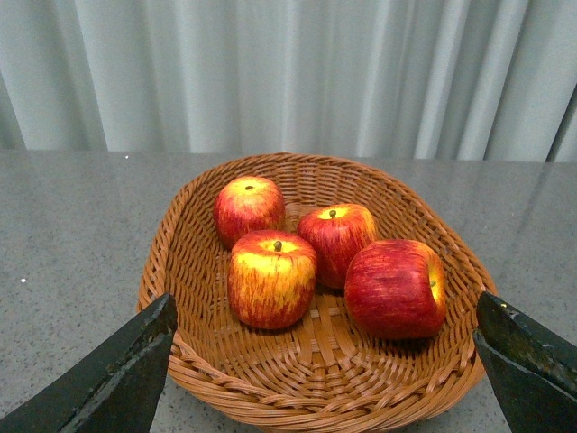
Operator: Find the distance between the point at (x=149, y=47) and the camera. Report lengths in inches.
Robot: Roughly 23.6 inches.
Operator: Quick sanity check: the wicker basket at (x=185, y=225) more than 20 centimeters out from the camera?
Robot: Yes.
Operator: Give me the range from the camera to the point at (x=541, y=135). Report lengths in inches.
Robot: Roughly 25.1 inches.
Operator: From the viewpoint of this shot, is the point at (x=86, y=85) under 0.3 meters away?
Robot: No.
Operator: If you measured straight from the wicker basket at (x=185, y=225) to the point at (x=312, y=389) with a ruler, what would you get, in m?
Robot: Roughly 0.179 meters.
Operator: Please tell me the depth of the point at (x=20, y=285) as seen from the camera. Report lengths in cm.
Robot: Roughly 33.4 centimeters.
